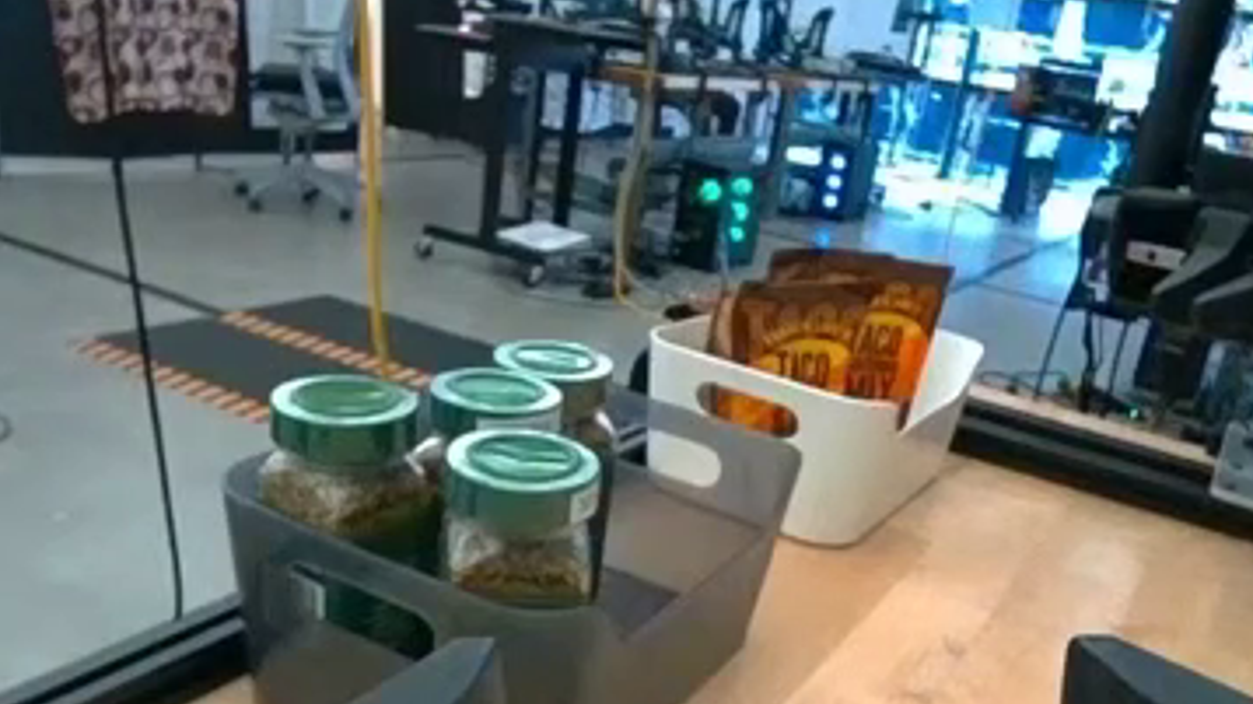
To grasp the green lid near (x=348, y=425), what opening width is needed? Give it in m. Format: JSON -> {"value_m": 0.041}
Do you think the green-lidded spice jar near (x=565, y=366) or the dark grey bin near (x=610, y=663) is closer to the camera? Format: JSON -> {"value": "dark grey bin"}
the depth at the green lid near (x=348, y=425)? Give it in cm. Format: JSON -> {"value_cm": 33.2}
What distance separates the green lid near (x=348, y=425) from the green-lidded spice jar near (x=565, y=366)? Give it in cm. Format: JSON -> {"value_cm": 10.2}
